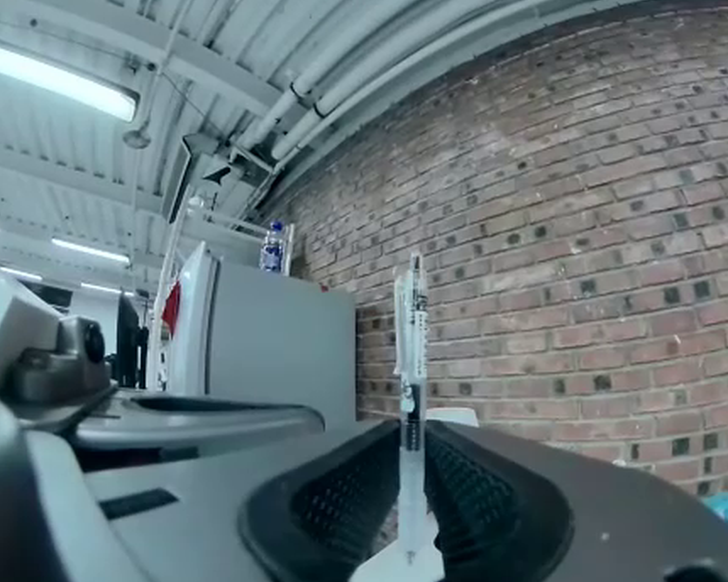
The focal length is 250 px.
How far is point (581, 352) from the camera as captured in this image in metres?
0.45

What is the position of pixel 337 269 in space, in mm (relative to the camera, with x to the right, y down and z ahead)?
(-123, -98, 1199)

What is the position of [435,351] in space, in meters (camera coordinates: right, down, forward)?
(0.217, 0.186, 0.750)

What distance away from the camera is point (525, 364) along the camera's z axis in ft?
1.79

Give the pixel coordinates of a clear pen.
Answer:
[412,322]

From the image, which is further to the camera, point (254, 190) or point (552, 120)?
point (254, 190)

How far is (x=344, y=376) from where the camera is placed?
86.3 cm

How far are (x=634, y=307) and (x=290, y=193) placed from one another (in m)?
2.00

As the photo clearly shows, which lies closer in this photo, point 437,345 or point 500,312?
point 500,312

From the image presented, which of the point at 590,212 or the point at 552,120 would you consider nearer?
the point at 590,212

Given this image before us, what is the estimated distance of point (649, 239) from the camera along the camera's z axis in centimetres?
36.5

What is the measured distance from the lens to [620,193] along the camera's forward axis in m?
0.42

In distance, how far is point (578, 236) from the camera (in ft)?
1.64

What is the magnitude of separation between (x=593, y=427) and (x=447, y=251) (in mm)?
644

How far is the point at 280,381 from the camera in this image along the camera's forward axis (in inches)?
27.69

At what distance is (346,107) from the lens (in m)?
1.16

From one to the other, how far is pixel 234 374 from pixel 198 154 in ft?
5.94

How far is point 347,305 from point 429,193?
50.9 cm
